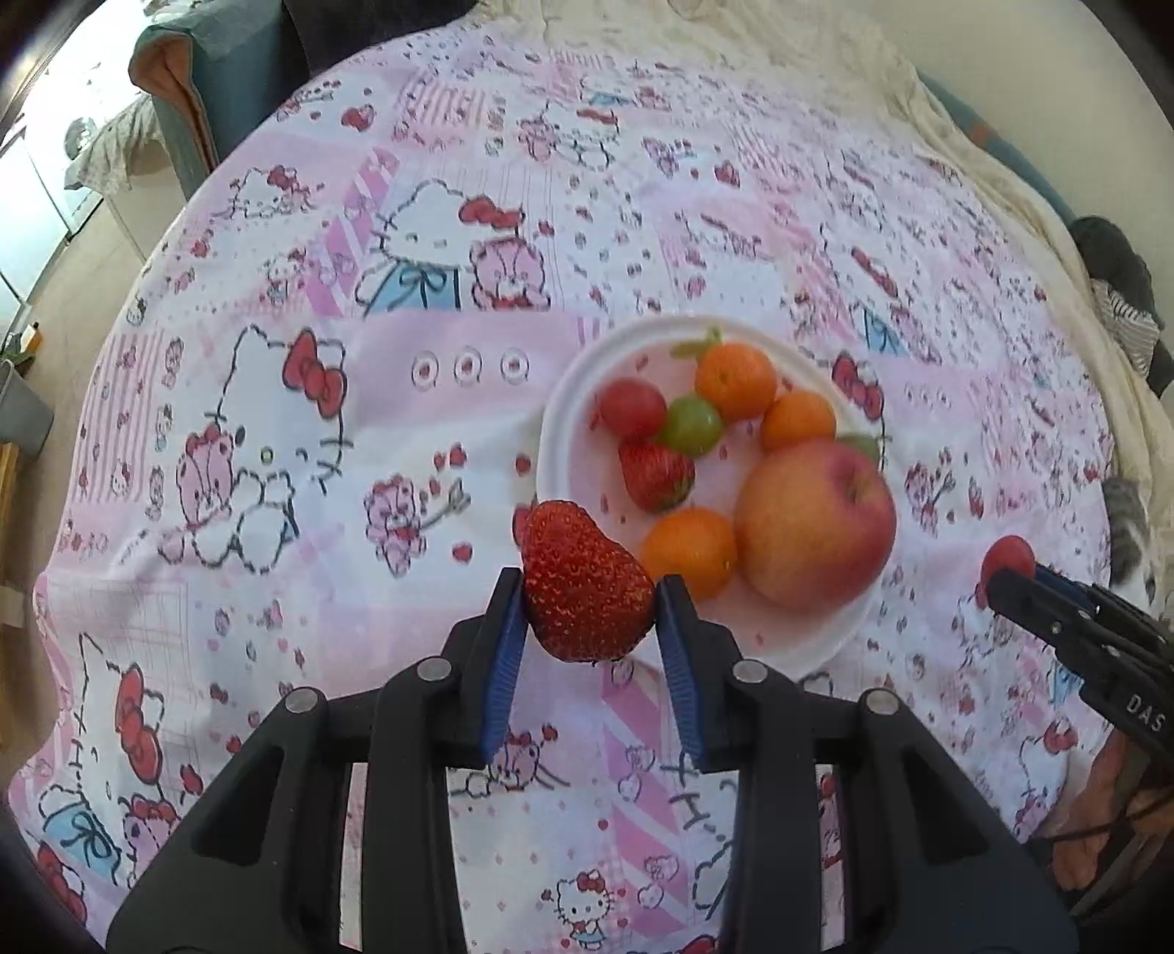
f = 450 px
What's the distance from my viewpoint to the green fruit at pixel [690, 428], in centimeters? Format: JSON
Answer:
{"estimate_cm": 21.4}
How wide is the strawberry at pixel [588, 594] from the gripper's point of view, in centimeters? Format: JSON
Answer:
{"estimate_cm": 3.1}
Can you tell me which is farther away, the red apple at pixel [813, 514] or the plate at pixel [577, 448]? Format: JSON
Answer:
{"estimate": "plate"}
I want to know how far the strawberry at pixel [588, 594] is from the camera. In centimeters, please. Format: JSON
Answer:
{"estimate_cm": 10.4}
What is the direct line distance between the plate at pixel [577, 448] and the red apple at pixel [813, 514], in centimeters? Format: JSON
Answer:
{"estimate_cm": 10.8}
